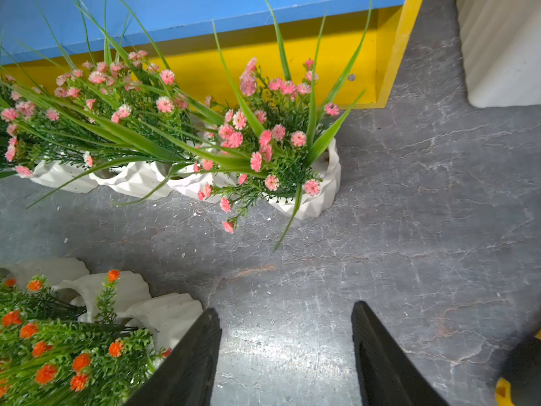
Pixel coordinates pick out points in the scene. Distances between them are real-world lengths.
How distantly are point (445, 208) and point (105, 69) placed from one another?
0.34m

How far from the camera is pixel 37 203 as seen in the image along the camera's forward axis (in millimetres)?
426

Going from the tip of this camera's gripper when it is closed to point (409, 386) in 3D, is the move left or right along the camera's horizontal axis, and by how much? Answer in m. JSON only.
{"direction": "right", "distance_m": 0.031}

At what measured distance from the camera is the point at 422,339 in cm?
23.1

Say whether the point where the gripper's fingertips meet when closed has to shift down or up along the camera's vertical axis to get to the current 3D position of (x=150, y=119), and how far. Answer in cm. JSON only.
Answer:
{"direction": "up", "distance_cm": 11.2}

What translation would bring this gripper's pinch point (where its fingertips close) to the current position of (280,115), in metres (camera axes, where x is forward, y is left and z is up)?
(0.058, -0.002, 0.105)

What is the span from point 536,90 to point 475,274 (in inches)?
7.07

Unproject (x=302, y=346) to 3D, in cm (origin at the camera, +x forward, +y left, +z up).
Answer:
(26.2, -3.7, -15.3)

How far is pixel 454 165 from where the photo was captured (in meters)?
0.25

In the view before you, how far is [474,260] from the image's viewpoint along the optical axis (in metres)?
0.23

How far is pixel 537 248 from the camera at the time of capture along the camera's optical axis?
216 millimetres

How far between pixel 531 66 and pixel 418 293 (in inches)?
8.55

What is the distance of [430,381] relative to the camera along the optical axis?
0.732ft

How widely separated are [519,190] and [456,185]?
2.27 inches

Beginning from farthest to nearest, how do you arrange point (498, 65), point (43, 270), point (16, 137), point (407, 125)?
point (43, 270), point (407, 125), point (16, 137), point (498, 65)

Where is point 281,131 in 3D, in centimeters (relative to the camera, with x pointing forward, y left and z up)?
(14.9, -0.8, 4.4)

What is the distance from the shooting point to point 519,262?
0.716ft

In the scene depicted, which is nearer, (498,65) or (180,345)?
(180,345)

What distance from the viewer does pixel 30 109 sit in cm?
18.8

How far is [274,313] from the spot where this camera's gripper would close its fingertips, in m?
0.20

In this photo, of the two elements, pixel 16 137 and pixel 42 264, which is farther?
pixel 42 264

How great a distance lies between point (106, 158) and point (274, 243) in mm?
195

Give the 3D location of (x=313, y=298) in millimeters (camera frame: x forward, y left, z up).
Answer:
(268, -51, -104)

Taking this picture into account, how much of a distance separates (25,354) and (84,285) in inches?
5.02

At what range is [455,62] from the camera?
267 mm

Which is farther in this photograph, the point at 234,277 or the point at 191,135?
the point at 234,277

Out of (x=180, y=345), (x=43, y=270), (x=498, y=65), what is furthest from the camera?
(x=43, y=270)
